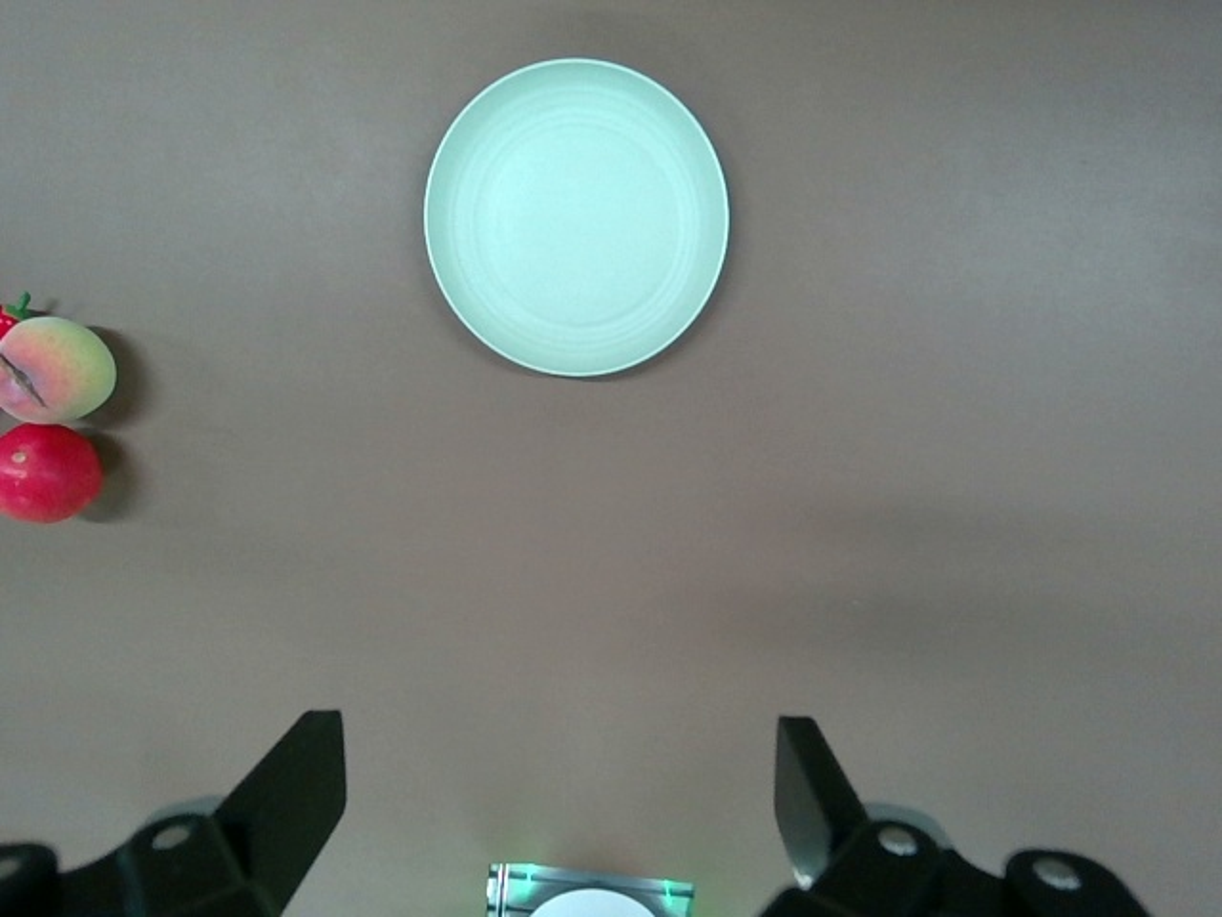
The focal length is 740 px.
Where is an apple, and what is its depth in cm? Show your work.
Position in the image: (48, 463)
Edge pixels: (51, 425), (51, 522)
Apparent size = 522 - 425 = 97 px
Actual size: about 7.7 cm
Distance = focal length * actual size / apparent size = 740 * 7.7 / 97 = 58.7 cm
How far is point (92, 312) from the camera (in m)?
0.60
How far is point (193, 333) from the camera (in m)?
0.60
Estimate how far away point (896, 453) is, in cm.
59.9
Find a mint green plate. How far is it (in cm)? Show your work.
Position in the image: (579, 205)
Edge pixels: (576, 60), (576, 375)
Apparent size = 375 - 60 = 315 px
Actual size: about 22.6 cm
Distance = focal length * actual size / apparent size = 740 * 22.6 / 315 = 53.1 cm
